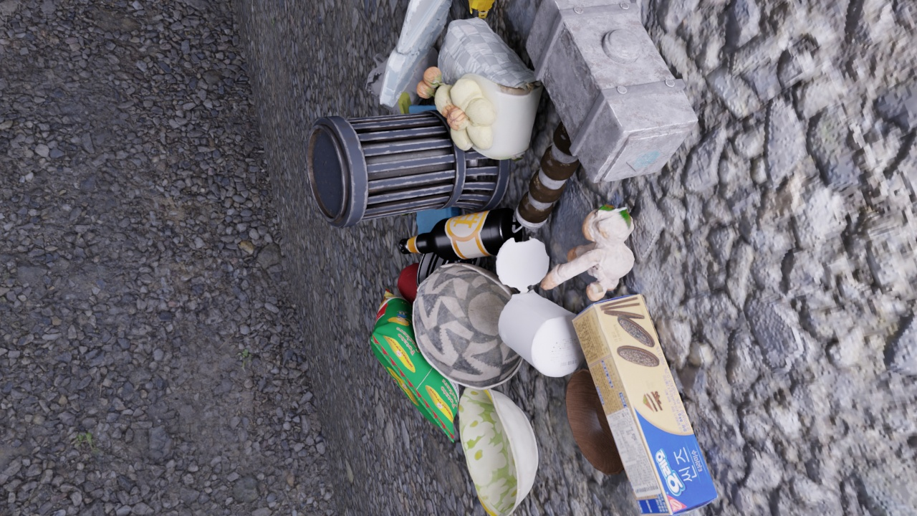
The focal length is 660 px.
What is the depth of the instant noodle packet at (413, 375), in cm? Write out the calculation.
Edges: (380, 305), (454, 439)
Physical size ≈ 24.4 cm
Size in the image = √((454 − 380)² + (439 − 305)²) = 153 px
Depth = focal length × physical size ÷ size in the image = 660 × 24.4 ÷ 153 = 105.3 cm
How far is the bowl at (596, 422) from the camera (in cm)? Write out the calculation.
Edges: (574, 372), (610, 475)
Physical size ≈ 12.0 cm
Size in the image = √((610 − 574)² + (475 − 372)²) = 109 px
Depth = focal length × physical size ÷ size in the image = 660 × 12.0 ÷ 109 = 72.7 cm
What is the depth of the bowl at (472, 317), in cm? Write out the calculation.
Edges: (466, 263), (467, 387)
Physical size ≈ 17.1 cm
Size in the image = √((467 − 466)² + (387 − 263)²) = 124 px
Depth = focal length × physical size ÷ size in the image = 660 × 17.1 ÷ 124 = 91.0 cm
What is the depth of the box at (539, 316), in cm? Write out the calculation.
Edges: (518, 241), (547, 376)
Physical size ≈ 16.2 cm
Size in the image = √((547 − 518)² + (376 − 241)²) = 138 px
Depth = focal length × physical size ÷ size in the image = 660 × 16.2 ÷ 138 = 77.5 cm
